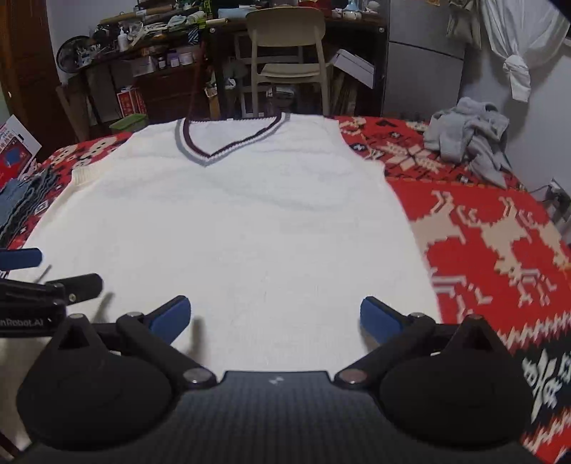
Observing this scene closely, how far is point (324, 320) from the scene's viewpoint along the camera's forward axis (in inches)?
6.36

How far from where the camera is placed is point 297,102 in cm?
149.1

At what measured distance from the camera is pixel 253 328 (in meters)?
0.160

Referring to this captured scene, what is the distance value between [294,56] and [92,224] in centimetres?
173.2

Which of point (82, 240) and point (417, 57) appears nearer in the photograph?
point (82, 240)

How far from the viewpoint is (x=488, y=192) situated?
259 millimetres

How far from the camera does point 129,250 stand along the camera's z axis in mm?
213

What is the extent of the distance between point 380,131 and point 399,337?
39.5 cm

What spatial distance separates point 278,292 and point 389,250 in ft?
0.314

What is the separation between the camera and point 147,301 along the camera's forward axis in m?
0.175

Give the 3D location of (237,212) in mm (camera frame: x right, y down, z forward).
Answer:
(-35, -19, 241)

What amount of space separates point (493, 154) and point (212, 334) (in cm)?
44.3

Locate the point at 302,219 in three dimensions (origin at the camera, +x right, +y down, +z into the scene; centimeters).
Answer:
(2.4, -1.2, 23.0)

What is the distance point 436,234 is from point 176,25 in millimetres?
1778

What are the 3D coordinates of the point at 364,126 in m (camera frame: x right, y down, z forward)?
(0.150, -0.180, 0.401)

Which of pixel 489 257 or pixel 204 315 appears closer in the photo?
pixel 204 315

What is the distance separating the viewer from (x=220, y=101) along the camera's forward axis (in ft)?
4.689

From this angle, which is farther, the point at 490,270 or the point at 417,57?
the point at 417,57

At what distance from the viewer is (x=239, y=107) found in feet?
5.671

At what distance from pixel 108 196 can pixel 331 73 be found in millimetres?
1359

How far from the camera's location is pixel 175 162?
324mm

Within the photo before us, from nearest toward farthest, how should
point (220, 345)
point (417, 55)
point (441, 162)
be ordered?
point (220, 345), point (441, 162), point (417, 55)

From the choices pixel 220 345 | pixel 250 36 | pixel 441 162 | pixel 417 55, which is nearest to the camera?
pixel 220 345
